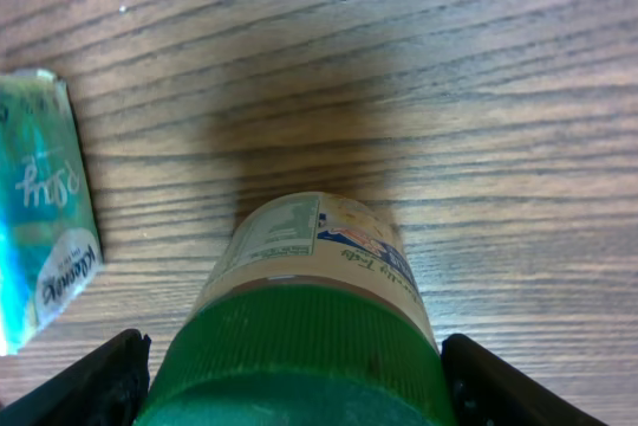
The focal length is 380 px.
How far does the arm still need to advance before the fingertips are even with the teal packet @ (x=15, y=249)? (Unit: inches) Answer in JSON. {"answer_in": 0.6}
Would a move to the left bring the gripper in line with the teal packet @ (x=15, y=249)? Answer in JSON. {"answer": true}
